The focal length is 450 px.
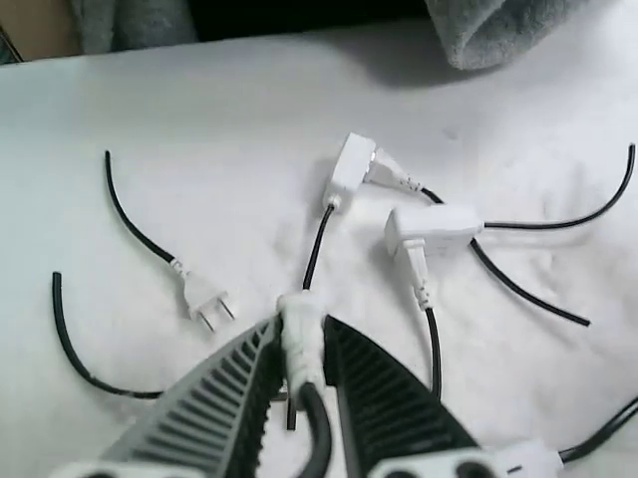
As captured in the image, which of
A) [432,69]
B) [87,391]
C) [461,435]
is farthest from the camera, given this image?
[432,69]

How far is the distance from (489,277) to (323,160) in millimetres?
122

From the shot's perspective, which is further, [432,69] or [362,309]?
[432,69]

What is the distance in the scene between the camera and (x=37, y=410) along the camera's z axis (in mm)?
221

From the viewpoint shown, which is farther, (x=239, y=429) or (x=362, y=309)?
(x=362, y=309)

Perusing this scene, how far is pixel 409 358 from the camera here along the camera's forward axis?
0.231 meters

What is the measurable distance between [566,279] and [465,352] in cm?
7.3

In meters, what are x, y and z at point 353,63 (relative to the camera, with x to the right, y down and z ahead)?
(0.032, -0.126, 0.334)

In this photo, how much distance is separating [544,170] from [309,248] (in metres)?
0.154

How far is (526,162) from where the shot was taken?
0.930ft

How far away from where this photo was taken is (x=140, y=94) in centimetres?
32.5

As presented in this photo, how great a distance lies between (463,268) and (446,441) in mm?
184

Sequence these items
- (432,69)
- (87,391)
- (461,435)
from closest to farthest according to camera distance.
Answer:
(461,435), (87,391), (432,69)

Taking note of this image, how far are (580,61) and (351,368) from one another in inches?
12.93

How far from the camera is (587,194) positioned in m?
0.273

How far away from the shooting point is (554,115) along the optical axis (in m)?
0.301

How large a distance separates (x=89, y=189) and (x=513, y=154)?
269 mm

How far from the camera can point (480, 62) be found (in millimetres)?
325

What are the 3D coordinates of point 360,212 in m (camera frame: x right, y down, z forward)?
(0.030, -0.013, 0.270)

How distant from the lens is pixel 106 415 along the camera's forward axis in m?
0.219

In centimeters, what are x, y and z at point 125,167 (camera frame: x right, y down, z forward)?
(-12.0, -4.4, 29.5)

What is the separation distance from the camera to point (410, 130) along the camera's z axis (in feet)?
0.988
